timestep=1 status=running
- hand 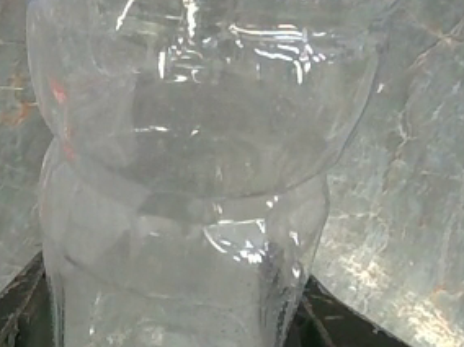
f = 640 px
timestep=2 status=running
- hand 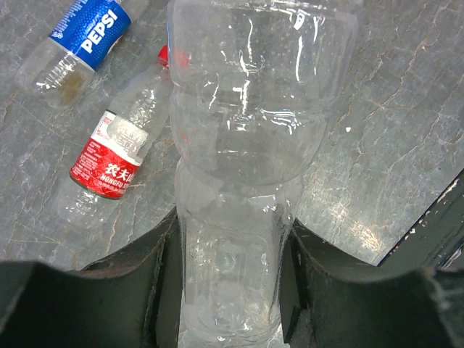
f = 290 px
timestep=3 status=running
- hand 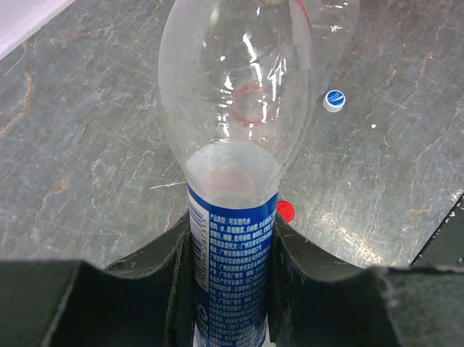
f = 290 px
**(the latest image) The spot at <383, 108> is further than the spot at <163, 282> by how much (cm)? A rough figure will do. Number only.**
36

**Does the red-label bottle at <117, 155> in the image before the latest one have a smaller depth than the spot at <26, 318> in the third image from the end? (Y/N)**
N

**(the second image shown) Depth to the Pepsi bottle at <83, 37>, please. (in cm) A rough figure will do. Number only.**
31

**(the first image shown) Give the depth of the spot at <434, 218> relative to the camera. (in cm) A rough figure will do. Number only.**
40

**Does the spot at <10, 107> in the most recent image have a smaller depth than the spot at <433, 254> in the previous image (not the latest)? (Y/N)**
N

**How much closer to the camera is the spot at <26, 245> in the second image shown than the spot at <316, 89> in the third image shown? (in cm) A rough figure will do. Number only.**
8

